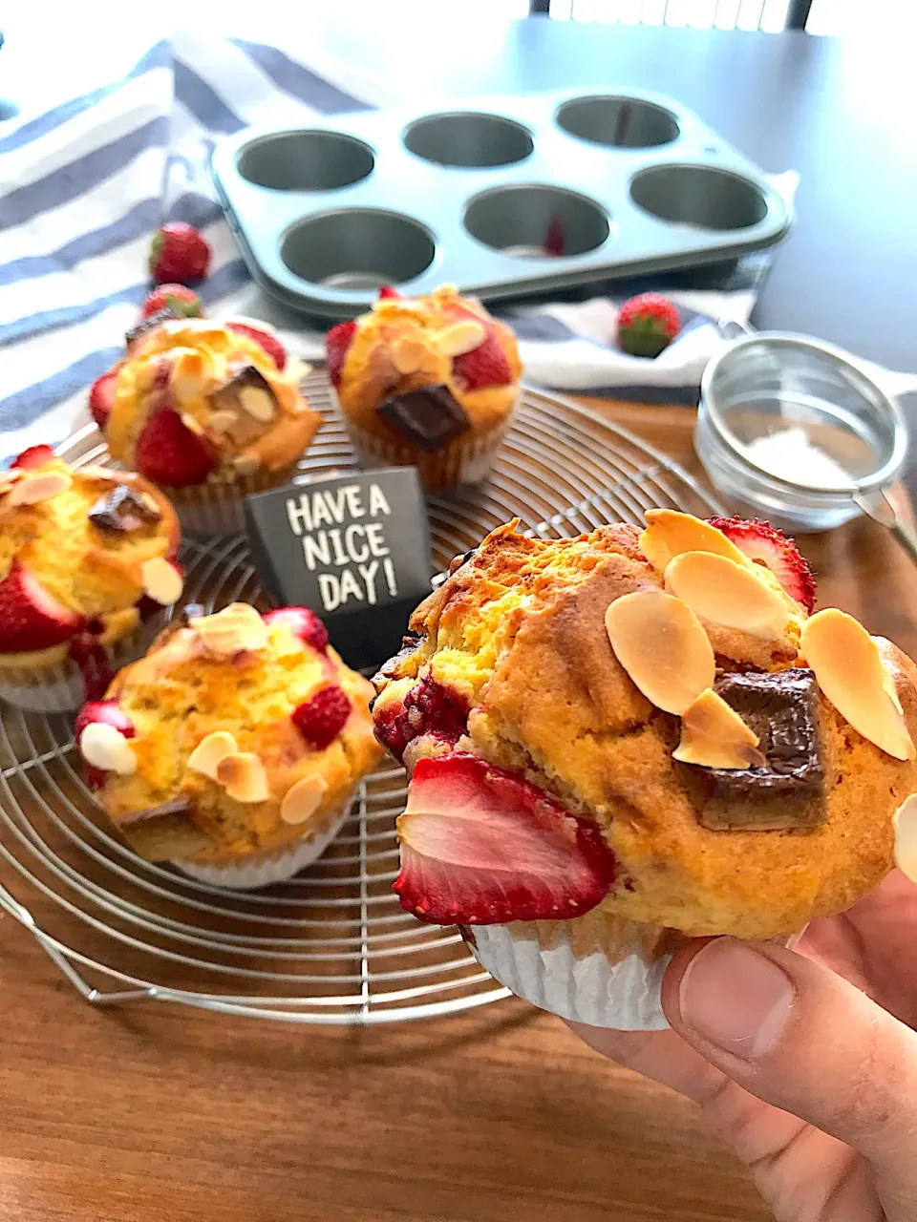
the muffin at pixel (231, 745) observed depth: 32.7cm
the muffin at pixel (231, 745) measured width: 6.9cm
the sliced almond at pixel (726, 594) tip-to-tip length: 2.2cm
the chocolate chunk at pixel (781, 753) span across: 2.1cm
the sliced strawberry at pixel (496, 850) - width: 2.5cm
